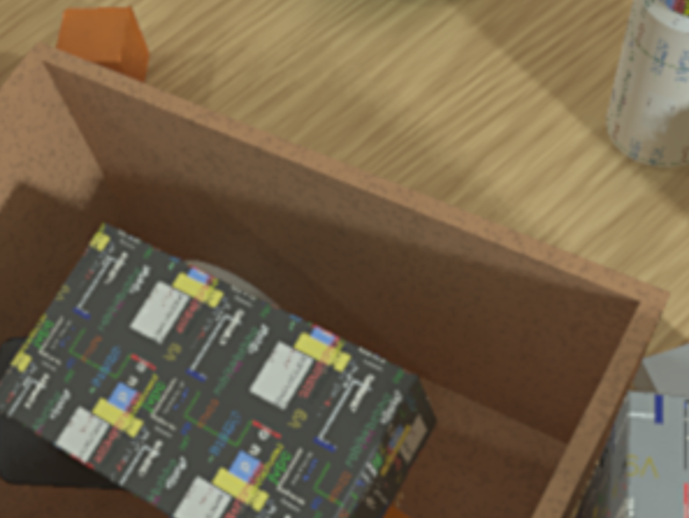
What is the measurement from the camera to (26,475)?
46.4cm

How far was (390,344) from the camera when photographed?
0.53 m

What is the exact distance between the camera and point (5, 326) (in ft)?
1.66

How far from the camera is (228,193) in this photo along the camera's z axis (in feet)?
1.56
